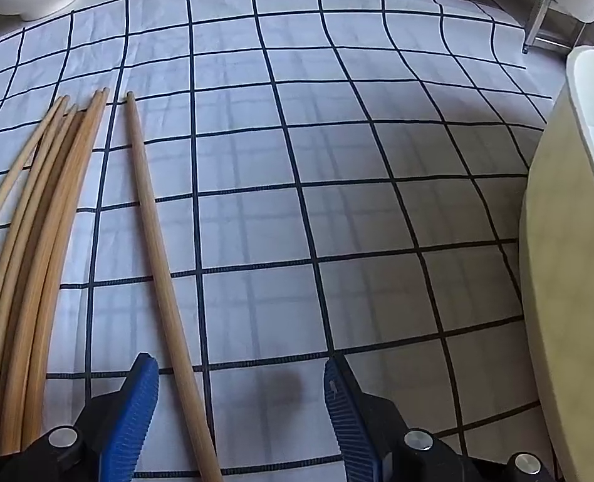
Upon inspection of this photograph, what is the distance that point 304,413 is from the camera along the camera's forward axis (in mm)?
127

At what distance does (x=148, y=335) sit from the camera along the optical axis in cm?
13.6

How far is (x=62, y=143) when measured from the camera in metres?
0.18

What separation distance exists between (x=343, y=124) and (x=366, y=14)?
12.0cm

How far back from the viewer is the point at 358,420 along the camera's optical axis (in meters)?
0.09

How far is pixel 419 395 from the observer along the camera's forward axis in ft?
0.44

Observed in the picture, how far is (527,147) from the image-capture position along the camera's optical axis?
0.679ft

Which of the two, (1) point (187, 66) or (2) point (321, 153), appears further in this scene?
(1) point (187, 66)

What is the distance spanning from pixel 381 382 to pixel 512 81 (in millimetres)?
251

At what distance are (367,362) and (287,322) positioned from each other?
0.03 metres

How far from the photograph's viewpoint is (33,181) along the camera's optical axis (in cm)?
16.4

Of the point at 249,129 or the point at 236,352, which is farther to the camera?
the point at 249,129

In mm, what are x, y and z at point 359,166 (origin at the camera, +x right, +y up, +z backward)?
(31, 37, -186)

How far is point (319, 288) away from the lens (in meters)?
0.15

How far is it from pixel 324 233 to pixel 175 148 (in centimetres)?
8.6

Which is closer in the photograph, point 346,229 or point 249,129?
point 346,229

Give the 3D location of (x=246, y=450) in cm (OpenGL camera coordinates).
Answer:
(-1.6, -7.2, -11.9)
